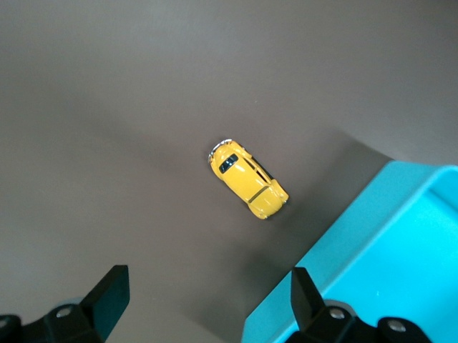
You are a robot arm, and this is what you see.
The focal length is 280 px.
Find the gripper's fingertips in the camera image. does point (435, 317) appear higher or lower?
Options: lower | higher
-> lower
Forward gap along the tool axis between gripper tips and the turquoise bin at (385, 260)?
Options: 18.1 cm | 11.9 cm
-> 18.1 cm
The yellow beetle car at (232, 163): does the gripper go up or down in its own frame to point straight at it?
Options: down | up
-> up
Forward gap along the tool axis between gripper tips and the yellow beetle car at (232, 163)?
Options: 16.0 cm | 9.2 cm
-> 16.0 cm
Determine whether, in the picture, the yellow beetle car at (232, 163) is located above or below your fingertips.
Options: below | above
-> above
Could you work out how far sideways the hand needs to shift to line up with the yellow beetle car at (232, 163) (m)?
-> right 0.015 m
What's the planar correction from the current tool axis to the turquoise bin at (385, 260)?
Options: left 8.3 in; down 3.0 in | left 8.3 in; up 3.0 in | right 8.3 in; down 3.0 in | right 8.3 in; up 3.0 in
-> right 8.3 in; down 3.0 in
